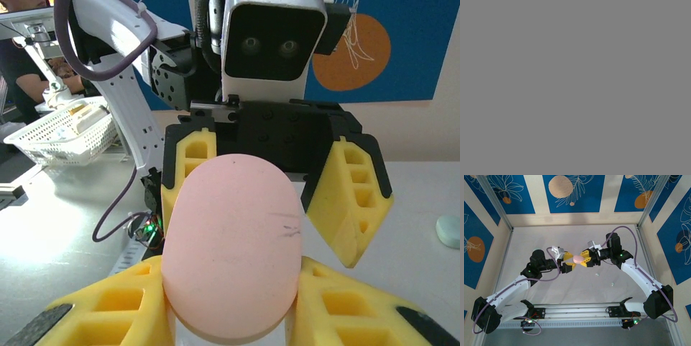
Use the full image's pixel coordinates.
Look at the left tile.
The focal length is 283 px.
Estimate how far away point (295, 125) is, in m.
0.17
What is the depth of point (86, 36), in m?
0.39
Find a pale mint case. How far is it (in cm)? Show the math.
Pixel: (449, 232)
Opposite edges: (447, 214), (447, 247)
Apparent size = 247 - 214 = 33 px
Actual size ≈ 5.5 cm
Distance = focal length * actual size / apparent size = 283 * 5.5 / 33 = 47.2 cm
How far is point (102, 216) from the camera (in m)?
0.58
